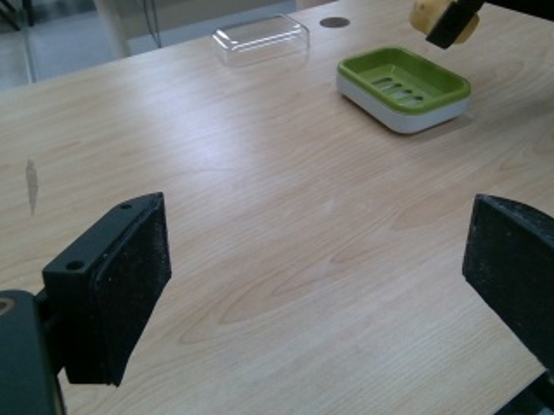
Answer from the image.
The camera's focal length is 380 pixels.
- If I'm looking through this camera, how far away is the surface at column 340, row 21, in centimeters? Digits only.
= 59.8
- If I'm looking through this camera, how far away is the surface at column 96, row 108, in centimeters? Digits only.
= 46.6
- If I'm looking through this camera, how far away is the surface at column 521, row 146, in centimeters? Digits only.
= 35.4
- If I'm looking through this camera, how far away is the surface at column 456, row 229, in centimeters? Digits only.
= 29.0
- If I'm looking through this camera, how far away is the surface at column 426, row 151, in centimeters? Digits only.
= 35.9
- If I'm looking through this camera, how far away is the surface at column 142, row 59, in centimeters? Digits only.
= 55.5
